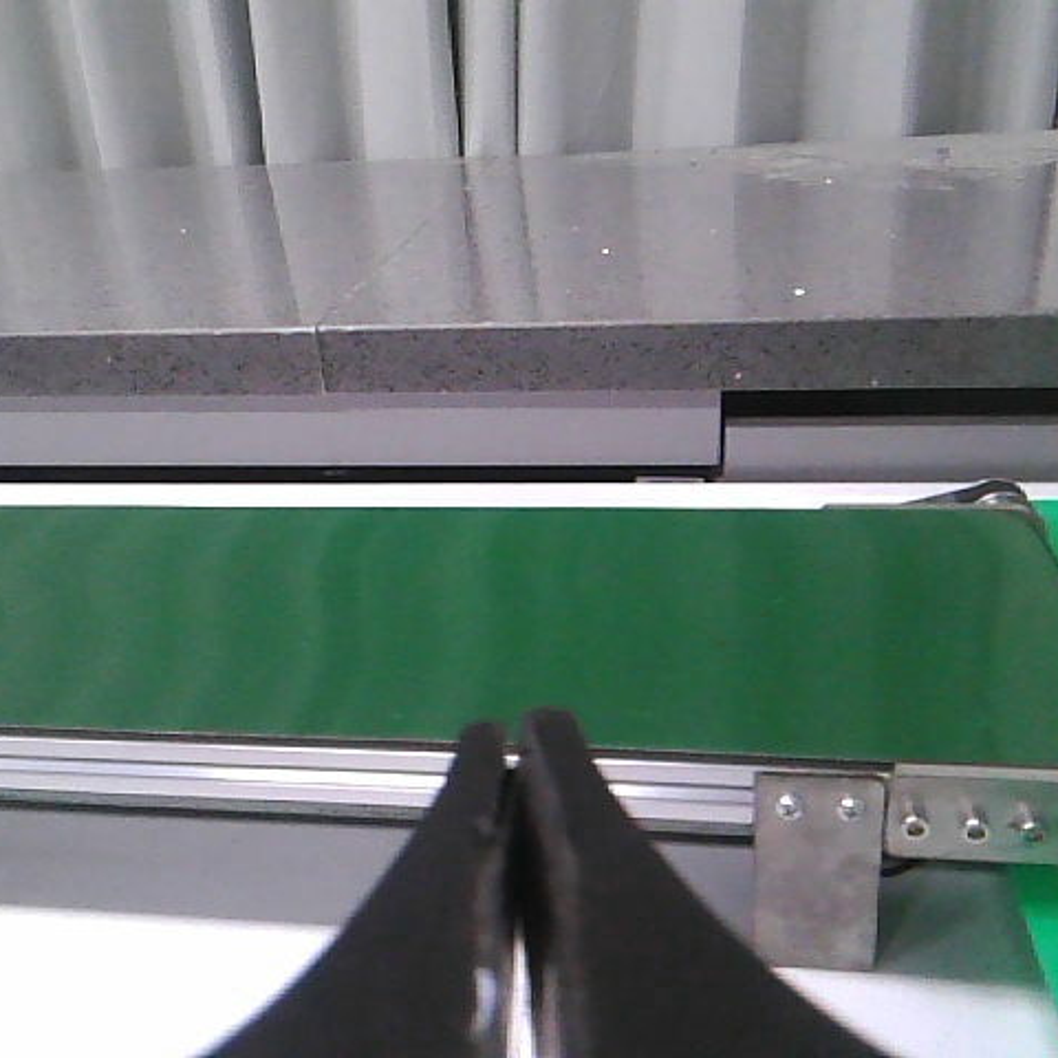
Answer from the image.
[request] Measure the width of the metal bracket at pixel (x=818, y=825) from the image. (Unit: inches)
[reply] 1.3 inches
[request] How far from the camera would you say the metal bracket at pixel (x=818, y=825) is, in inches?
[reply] 11.5 inches
